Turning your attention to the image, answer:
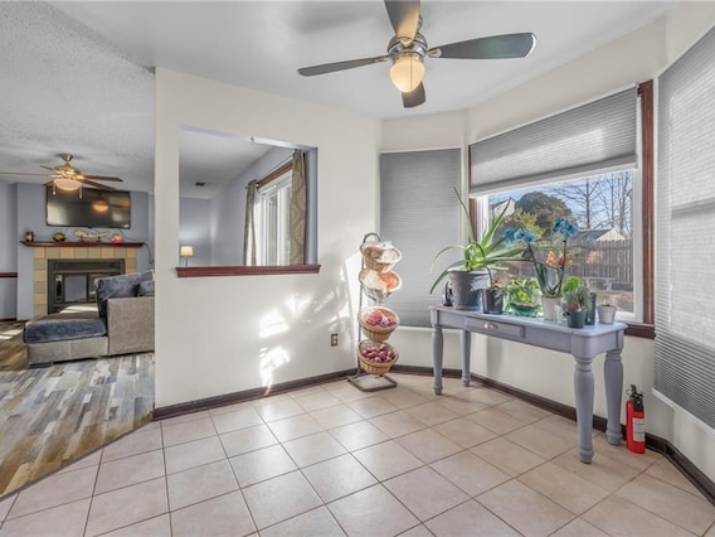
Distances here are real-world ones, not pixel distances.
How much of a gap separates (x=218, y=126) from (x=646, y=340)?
318 cm

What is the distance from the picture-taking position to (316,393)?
2.95 m

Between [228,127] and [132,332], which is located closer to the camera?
[228,127]

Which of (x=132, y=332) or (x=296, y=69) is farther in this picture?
(x=132, y=332)

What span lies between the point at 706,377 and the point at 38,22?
396cm

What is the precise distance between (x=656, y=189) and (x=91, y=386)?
14.6 ft

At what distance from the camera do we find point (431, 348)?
3.42 metres

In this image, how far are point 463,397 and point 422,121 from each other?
8.10ft

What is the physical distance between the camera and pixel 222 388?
2.74 m

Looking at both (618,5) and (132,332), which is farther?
(132,332)

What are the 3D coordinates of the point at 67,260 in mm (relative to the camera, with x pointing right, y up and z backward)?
(-5215, 147, -6384)

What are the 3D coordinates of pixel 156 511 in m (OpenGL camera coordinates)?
(-0.88, -1.07, -1.57)

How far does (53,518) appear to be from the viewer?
60.0 inches

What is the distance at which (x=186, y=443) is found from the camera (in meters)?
2.16

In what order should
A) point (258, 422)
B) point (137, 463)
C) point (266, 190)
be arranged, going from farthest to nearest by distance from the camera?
point (266, 190), point (258, 422), point (137, 463)

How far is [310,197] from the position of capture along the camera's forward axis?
3302 millimetres

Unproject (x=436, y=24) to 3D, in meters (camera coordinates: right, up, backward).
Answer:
(0.45, 1.38, -2.06)

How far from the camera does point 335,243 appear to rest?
3.28 metres

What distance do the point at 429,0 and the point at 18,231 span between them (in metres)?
7.63

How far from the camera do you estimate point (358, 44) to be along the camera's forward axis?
2.24 meters

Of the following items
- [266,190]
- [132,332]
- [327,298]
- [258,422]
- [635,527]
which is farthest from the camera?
[266,190]

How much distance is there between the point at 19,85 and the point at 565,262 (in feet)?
13.9

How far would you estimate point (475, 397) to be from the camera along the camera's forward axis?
9.46 feet
